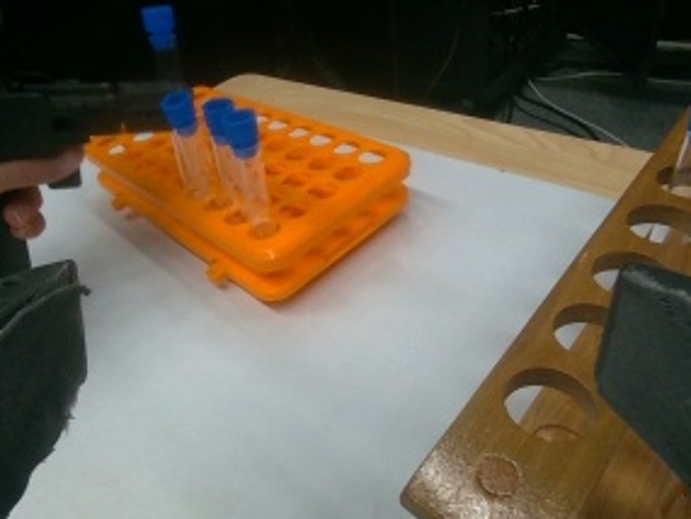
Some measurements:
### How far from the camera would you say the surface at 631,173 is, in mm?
398 mm

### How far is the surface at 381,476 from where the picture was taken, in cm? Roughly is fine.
23 cm

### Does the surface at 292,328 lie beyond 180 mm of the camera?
yes

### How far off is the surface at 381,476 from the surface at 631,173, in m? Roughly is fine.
0.30 m

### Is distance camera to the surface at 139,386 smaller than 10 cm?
no

